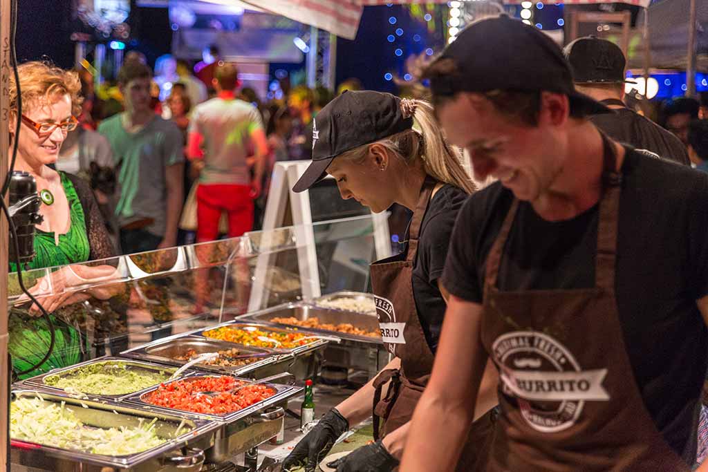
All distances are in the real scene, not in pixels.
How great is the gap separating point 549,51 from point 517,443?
0.69m

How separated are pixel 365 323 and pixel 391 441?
2.12 meters

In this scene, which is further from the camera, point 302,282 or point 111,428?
point 302,282

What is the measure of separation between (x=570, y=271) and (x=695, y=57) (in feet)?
11.5

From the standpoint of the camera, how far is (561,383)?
1.42 meters

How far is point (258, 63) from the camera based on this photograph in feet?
63.2

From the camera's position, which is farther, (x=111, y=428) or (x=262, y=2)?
(x=262, y=2)

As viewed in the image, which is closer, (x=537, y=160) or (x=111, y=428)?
(x=537, y=160)

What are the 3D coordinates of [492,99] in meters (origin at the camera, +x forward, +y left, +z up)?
(1.28, -0.21, 0.21)

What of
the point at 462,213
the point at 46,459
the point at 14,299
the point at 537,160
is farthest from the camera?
the point at 14,299

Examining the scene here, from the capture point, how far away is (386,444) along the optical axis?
83.1 inches

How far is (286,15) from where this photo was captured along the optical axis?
3.50m

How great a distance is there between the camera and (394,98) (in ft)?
7.88

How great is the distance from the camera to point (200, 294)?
392cm

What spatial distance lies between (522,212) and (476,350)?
0.87 feet

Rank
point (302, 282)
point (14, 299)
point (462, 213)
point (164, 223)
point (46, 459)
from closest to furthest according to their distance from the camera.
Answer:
point (462, 213)
point (46, 459)
point (14, 299)
point (302, 282)
point (164, 223)

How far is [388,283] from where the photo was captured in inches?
92.0

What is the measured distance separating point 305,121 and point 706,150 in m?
6.60

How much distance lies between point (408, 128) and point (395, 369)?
706 millimetres

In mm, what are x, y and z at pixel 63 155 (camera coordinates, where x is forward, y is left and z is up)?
(6465, 2212, 616)

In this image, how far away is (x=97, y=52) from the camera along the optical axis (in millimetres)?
15047

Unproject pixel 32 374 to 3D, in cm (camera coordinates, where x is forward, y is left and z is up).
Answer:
(299, 113, -49)

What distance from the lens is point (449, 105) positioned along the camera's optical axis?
1.32 metres
